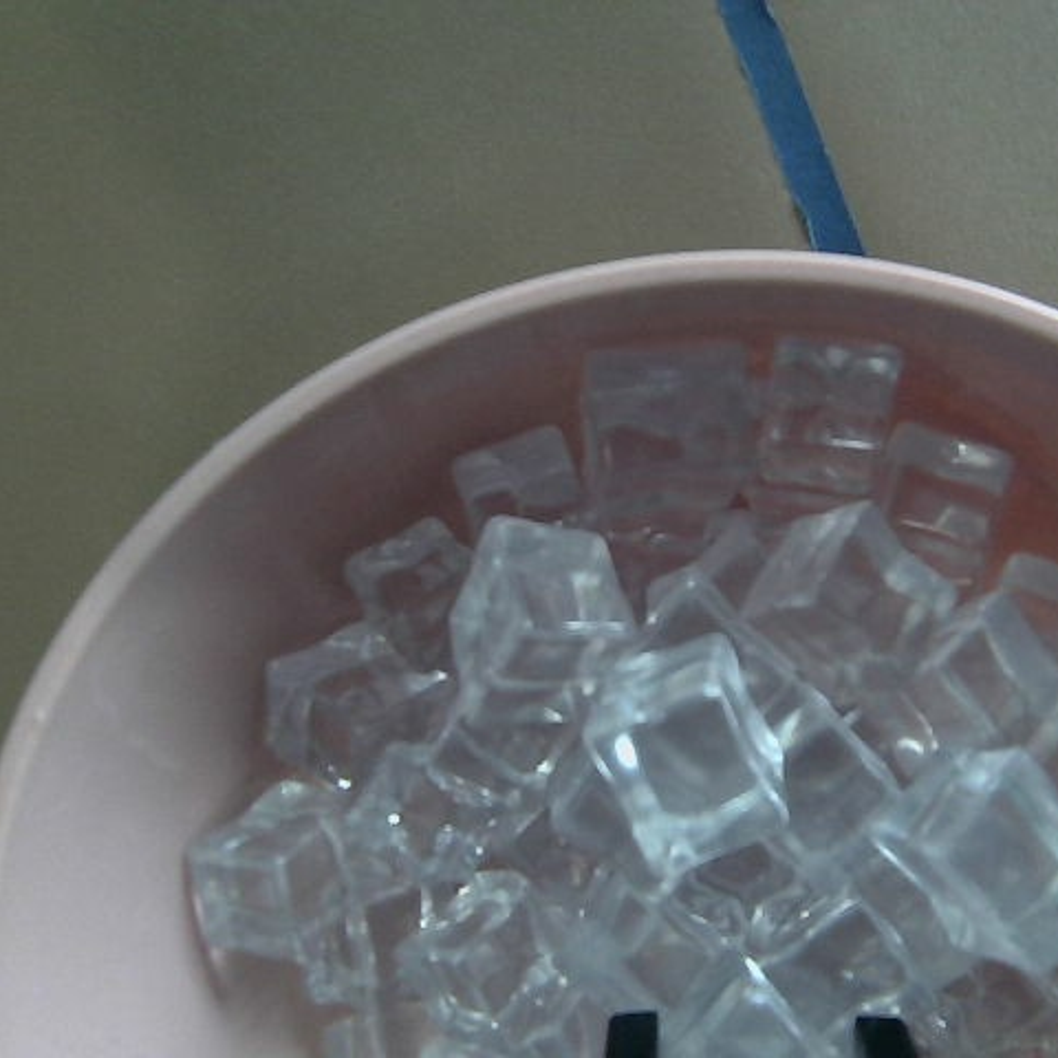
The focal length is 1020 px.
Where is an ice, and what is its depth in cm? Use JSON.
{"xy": [827, 413], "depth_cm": 14.9}
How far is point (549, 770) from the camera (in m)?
0.17
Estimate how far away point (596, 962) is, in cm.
17.3
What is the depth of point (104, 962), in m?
0.15
